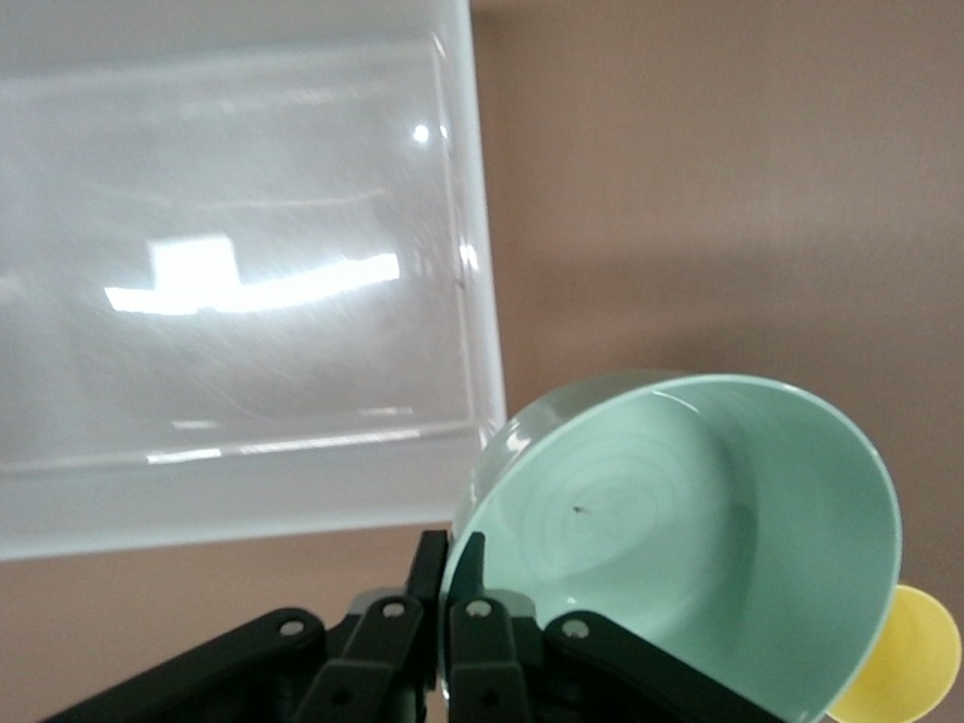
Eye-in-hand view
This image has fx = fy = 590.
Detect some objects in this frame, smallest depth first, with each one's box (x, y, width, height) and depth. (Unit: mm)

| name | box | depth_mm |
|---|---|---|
| yellow cup | [828, 584, 133, 139] | 294 |
| clear plastic tray | [0, 2, 505, 555] | 322 |

